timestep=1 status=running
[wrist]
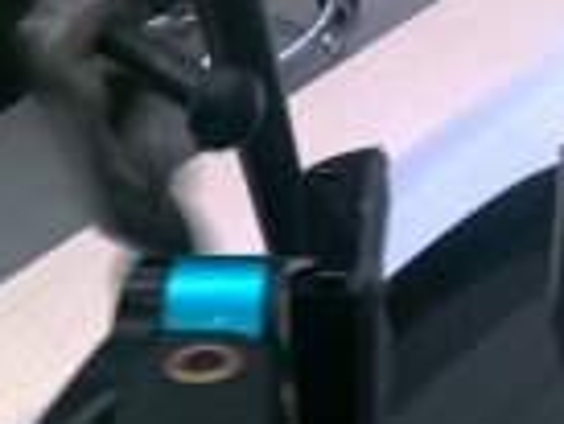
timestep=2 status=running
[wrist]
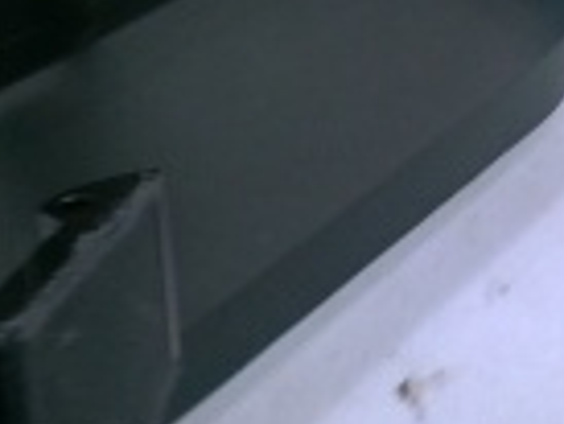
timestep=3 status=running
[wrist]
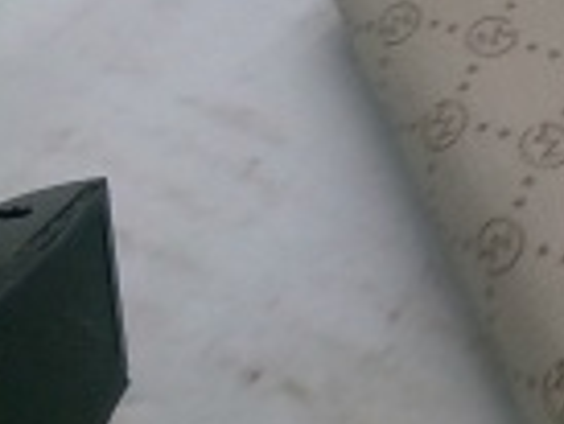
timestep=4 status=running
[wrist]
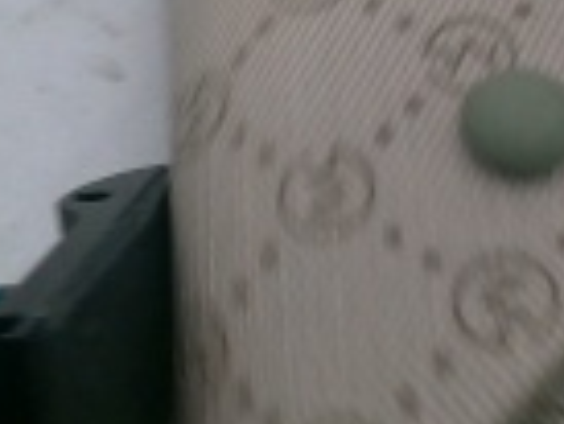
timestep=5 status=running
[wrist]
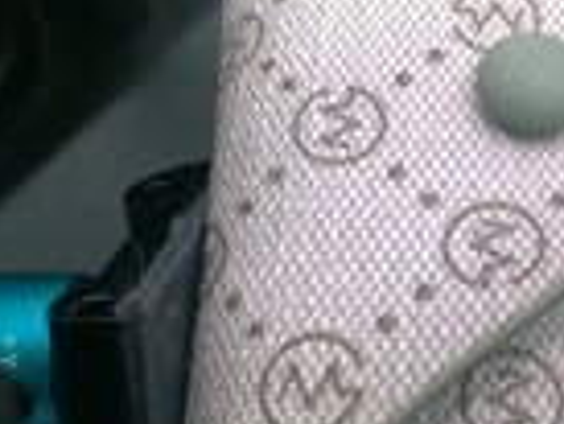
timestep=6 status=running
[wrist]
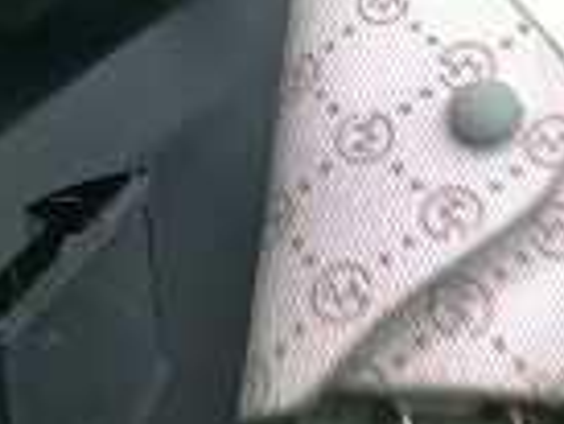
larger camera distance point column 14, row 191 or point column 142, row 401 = Point column 14, row 191
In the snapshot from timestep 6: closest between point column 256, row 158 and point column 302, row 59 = Point column 302, row 59
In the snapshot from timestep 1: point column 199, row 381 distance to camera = 7.2 cm
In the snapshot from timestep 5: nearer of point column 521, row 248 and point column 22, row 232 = Point column 521, row 248
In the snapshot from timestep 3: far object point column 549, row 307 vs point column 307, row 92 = Point column 307, row 92
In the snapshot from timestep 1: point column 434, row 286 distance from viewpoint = 27.8 cm
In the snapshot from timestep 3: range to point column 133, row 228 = 16.4 cm
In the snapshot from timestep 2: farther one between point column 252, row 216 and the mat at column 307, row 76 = The mat at column 307, row 76
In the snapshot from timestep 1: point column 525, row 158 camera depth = 32.7 cm
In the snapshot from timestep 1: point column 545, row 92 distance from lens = 34.6 cm
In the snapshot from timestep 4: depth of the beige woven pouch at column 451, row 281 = 7.2 cm
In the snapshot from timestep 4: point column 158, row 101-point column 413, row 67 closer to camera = Point column 413, row 67
